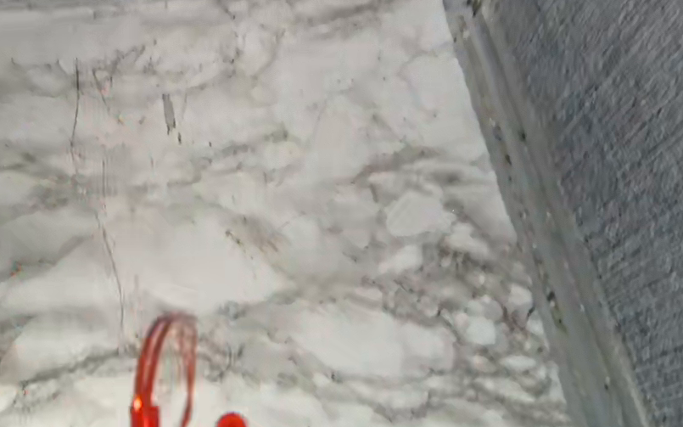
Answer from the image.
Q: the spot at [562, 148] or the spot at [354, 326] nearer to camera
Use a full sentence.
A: Looking at the spot at [562, 148] and the spot at [354, 326], what sits nearer the lens is the spot at [354, 326].
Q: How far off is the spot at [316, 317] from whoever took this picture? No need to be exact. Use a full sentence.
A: The spot at [316, 317] appears at a camera distance of 0.49 meters.
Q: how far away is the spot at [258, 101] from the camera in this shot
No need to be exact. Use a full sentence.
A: From the lens, the spot at [258, 101] is about 0.57 meters away.
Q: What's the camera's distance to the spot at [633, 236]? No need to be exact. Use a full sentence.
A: Seen from the camera, the spot at [633, 236] lies at a depth of 0.56 meters.
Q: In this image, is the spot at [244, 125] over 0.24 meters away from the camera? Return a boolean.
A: true
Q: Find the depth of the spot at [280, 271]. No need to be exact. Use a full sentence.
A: In this image, the depth of the spot at [280, 271] is roughly 0.50 meters.
